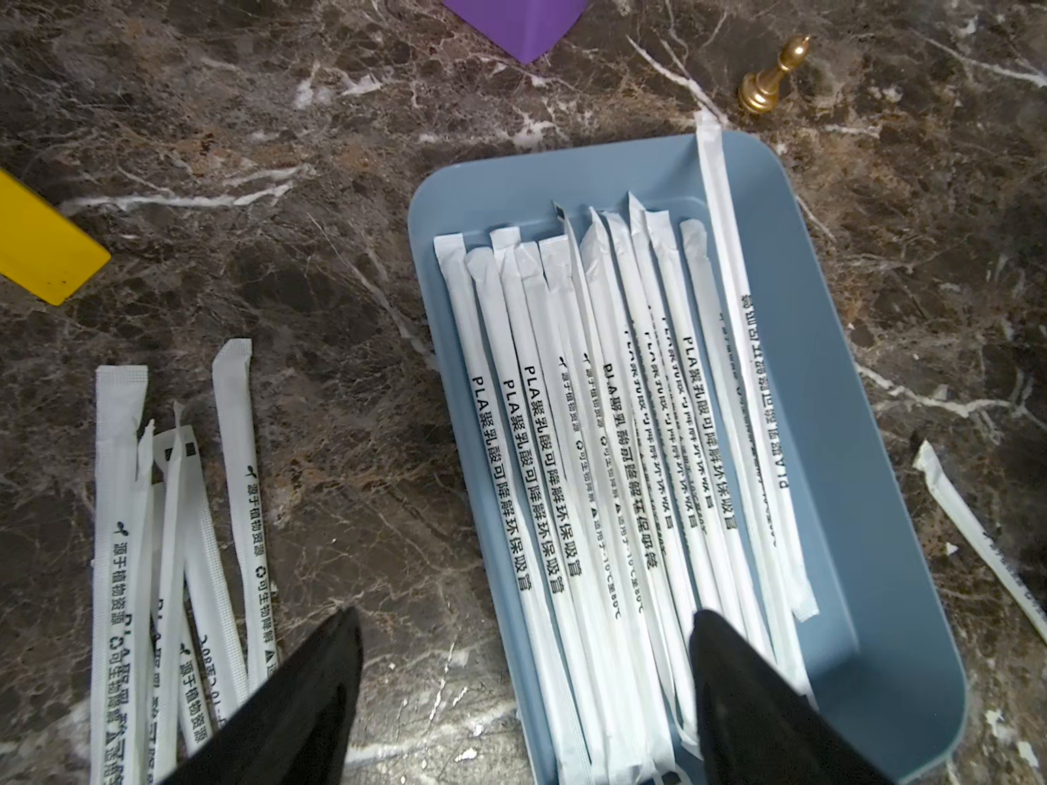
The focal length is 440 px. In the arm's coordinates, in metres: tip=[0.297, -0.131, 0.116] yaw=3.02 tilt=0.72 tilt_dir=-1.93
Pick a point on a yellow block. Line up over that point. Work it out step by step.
Yellow block: pixel (22, 241)
Where the gripper would land: (468, 558)
Error right in the picture ≈ -0.176 m
Error up in the picture ≈ 0.116 m
Picture right, in the arm's axes = (cos(yaw), sin(yaw)) = (cos(3.02), sin(3.02)) = (-0.993, 0.121)
Picture up, in the arm's axes = (-sin(yaw), cos(yaw)) = (-0.121, -0.993)
Move = error right · picture right + error up · picture up = -0.176 · (-0.993, 0.121) + 0.116 · (-0.121, -0.993) = (0.161, -0.136) m
Target = tip + move = (0.297, -0.131) + (0.161, -0.136) = (0.458, -0.267) m
Distance to move = √(0.161² + (-0.136)²) = 0.211 m
Lined up before the move (within 0.02 m)? 0.211 ≥ 0.02, so no
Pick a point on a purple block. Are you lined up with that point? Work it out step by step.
Purple block: pixel (523, 25)
Where the gripper would land: (468, 558)
Error right in the picture ≈ 0.022 m
Error up in the picture ≈ 0.249 m
Picture right, in the arm's axes = (cos(yaw), sin(yaw)) = (cos(3.02), sin(3.02)) = (-0.993, 0.121)
Picture up, in the arm's axes = (-sin(yaw), cos(yaw)) = (-0.121, -0.993)
Move = error right · picture right + error up · picture up = 0.022 · (-0.993, 0.121) + 0.249 · (-0.121, -0.993) = (-0.052, -0.245) m
Target = tip + move = (0.297, -0.131) + (-0.052, -0.245) = (0.245, -0.376) m
Distance to move = √((-0.052)² + (-0.245)²) = 0.250 m
Lined up (within 0.02 m)? 0.250 ≥ 0.02, so no
